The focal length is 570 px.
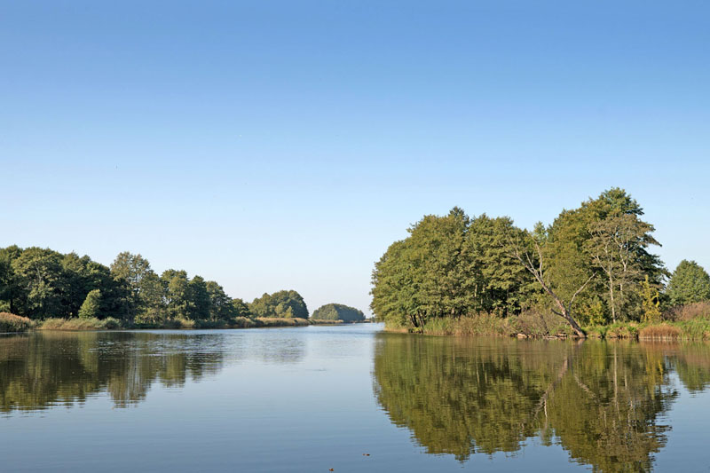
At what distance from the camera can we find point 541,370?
28.3 metres

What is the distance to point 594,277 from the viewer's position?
68750 millimetres

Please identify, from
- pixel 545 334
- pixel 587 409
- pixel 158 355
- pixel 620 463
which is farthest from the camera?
pixel 545 334

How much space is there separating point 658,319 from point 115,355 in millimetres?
49425

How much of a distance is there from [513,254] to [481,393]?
158 feet

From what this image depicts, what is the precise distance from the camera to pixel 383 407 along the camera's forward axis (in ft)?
60.6

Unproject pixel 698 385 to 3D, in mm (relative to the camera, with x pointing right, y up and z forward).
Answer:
(13480, -5860, 22406)

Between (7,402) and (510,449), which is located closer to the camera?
(510,449)

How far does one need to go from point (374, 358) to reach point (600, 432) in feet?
83.5

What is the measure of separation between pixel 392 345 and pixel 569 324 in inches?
786

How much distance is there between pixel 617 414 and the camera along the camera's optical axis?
646 inches

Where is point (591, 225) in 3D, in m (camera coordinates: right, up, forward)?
(28.57, 1.29, 68.88)

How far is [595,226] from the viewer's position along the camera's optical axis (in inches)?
2650

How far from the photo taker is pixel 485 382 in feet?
78.0

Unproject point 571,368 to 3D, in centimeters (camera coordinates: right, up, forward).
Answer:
(1107, -674, 2908)

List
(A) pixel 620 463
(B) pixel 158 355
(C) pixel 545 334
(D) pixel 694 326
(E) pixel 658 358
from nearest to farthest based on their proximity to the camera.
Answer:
(A) pixel 620 463 → (E) pixel 658 358 → (B) pixel 158 355 → (D) pixel 694 326 → (C) pixel 545 334

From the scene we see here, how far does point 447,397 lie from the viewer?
19953 millimetres

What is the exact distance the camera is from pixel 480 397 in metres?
19.8

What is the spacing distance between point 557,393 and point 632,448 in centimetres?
787

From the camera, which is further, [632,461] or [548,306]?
[548,306]

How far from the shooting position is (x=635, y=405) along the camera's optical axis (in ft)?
59.0

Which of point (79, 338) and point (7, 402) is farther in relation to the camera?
point (79, 338)

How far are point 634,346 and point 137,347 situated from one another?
42.8 meters
